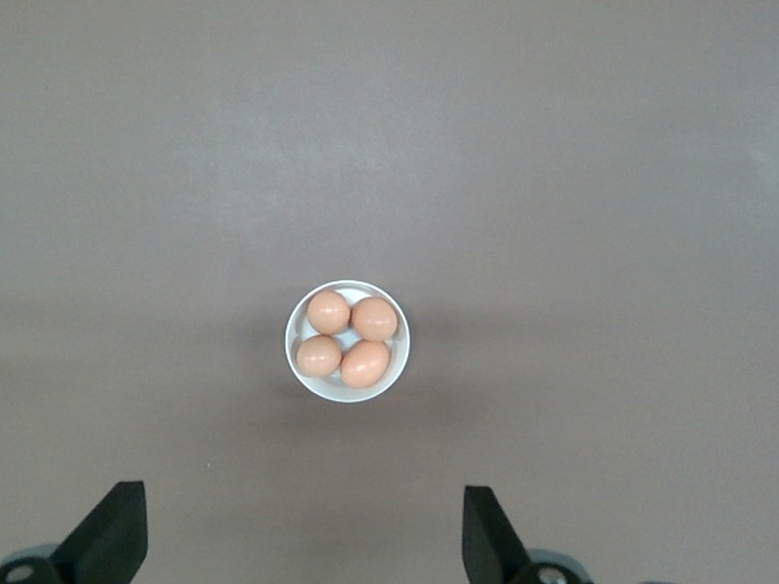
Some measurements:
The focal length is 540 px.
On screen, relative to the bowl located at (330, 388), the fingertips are lower.
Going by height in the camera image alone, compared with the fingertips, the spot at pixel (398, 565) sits lower.
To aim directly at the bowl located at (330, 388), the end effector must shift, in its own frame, down.
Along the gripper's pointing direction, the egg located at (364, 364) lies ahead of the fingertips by 0.350 metres.
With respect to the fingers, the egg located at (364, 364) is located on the right.
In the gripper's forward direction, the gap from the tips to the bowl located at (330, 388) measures 0.362 metres.
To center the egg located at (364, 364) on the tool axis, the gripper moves 0.033 metres to the right and 0.042 metres down.
